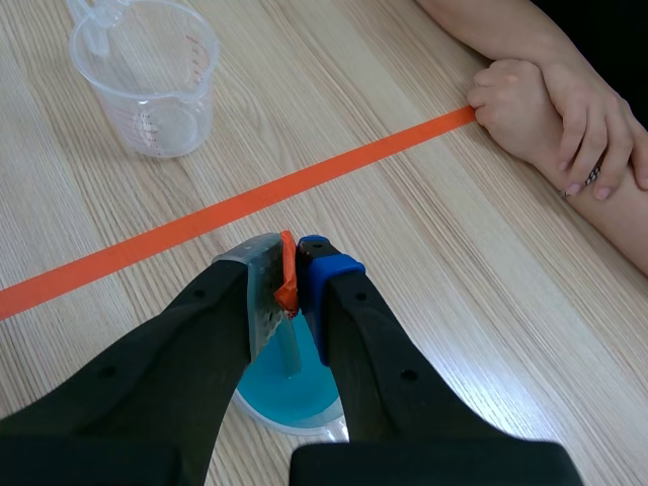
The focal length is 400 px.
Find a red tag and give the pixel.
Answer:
(286,285)

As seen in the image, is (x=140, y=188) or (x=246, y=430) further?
(x=140, y=188)

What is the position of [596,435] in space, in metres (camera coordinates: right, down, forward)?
(0.216, 0.158, 0.316)

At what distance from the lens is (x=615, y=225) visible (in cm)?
38.1

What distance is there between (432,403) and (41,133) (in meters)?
0.371

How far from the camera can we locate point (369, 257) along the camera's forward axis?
13.19 inches

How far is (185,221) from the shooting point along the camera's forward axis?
1.020 feet

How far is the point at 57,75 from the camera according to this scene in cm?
33.8

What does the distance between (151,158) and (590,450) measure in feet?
1.395

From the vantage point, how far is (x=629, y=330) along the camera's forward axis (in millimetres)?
364

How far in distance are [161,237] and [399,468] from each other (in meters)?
0.293

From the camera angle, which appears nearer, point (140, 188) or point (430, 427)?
point (430, 427)

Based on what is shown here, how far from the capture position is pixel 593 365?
34.1 centimetres

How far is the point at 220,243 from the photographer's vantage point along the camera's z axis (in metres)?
0.310

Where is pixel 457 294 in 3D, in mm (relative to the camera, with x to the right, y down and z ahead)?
(109, 46, 340)

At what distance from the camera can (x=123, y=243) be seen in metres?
0.292

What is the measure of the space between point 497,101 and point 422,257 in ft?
0.608

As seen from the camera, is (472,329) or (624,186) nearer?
(472,329)
